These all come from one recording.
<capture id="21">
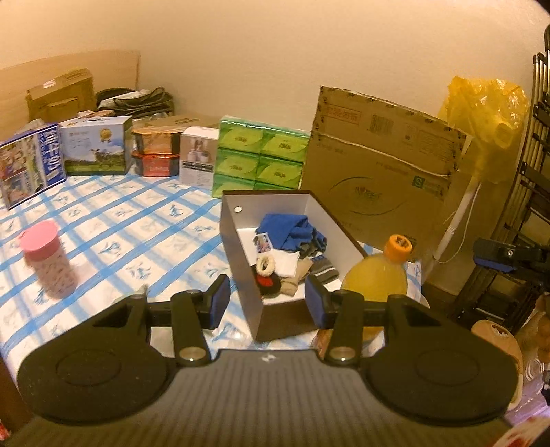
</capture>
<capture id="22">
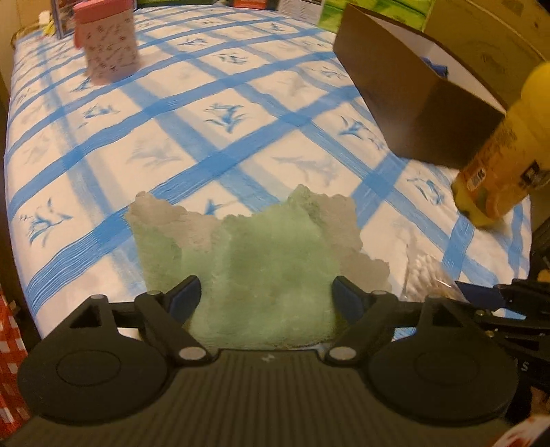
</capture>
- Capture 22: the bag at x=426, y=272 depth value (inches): 7
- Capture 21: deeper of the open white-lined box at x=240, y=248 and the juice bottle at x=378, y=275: open white-lined box
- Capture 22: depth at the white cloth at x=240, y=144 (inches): 10
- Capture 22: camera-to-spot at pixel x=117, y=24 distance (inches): 9
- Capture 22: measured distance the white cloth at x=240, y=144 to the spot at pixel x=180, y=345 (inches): 8
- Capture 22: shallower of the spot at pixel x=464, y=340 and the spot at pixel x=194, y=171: spot at pixel x=464, y=340
